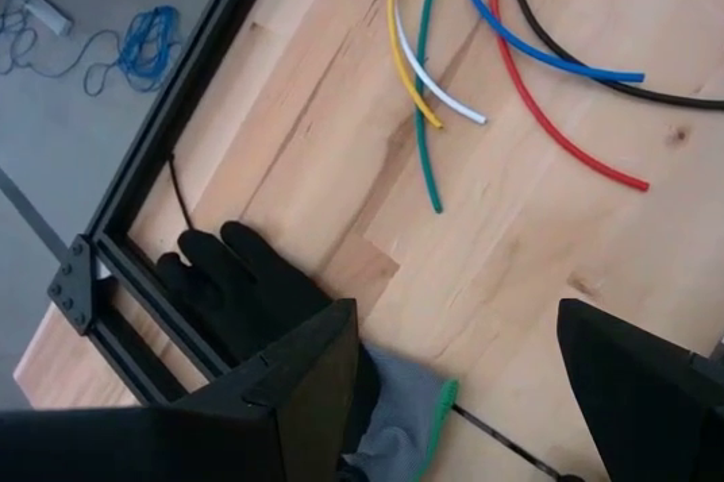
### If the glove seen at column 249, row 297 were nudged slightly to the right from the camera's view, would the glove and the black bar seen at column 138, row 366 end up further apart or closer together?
Further apart

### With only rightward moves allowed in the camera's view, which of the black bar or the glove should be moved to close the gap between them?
The black bar

